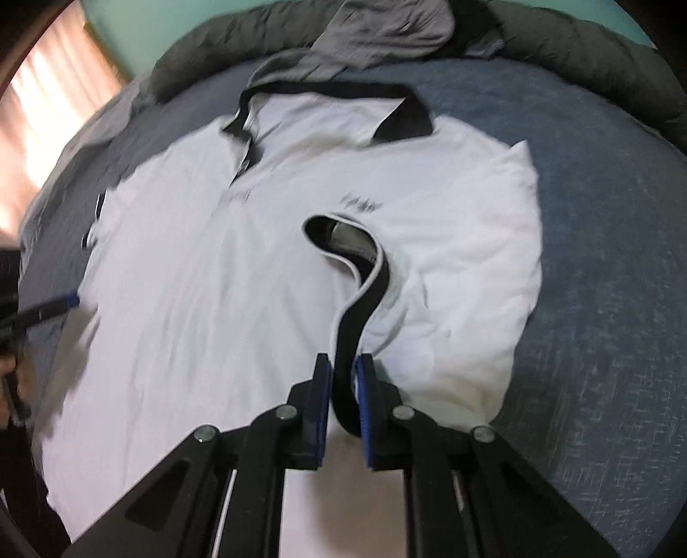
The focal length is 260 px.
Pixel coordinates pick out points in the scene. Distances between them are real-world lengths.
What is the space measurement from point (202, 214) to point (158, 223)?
7.2cm

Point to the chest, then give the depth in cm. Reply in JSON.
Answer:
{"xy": [293, 193], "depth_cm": 19.0}

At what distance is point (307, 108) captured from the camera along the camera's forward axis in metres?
0.25

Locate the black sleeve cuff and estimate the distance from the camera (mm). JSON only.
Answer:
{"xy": [365, 296], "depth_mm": 123}

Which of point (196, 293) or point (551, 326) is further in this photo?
point (196, 293)

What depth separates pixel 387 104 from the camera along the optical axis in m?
0.22

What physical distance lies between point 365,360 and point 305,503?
0.08 m

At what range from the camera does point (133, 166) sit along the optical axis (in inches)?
14.21

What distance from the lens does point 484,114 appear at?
21.3cm

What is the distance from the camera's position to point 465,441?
0.06 metres

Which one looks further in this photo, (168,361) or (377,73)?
(377,73)

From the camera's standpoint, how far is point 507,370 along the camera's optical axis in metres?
0.10

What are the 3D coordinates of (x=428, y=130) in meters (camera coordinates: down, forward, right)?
(-0.147, 0.195, 0.076)

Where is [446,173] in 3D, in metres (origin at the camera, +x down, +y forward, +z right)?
(-0.090, 0.170, 0.076)

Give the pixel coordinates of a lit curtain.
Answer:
(43, 107)

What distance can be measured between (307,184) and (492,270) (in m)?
0.14

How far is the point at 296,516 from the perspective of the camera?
3.86 inches

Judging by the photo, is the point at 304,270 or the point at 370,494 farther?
the point at 304,270

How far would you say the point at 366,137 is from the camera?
0.20 meters

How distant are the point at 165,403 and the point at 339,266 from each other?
5.85 inches
